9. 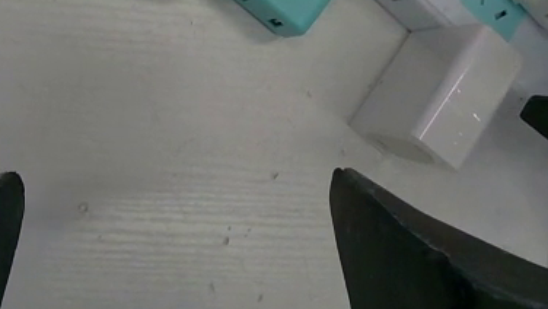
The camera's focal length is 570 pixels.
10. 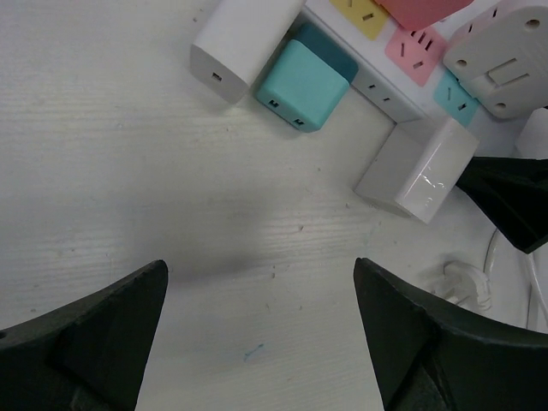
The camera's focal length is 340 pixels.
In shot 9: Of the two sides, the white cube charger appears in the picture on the right.
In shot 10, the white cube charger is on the right.
